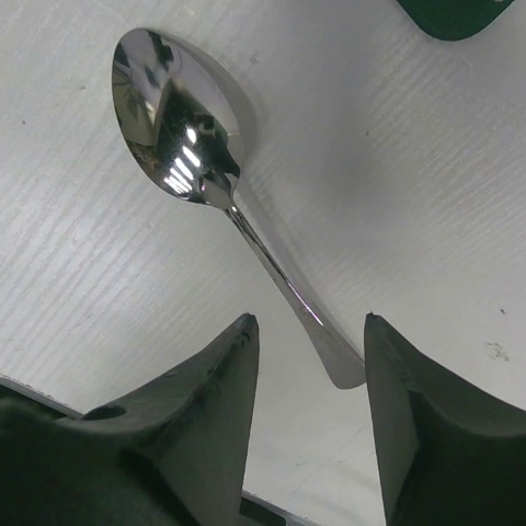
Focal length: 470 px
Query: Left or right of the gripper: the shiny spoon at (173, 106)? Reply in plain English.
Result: Left, I think.
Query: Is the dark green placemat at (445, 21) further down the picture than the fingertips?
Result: No.
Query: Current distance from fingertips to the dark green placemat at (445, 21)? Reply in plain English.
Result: Distance is 10.0 cm.
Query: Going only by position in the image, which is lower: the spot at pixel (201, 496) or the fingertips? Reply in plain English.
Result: The spot at pixel (201, 496) is lower in the image.
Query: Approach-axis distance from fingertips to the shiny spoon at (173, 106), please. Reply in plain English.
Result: 5.1 cm or so.
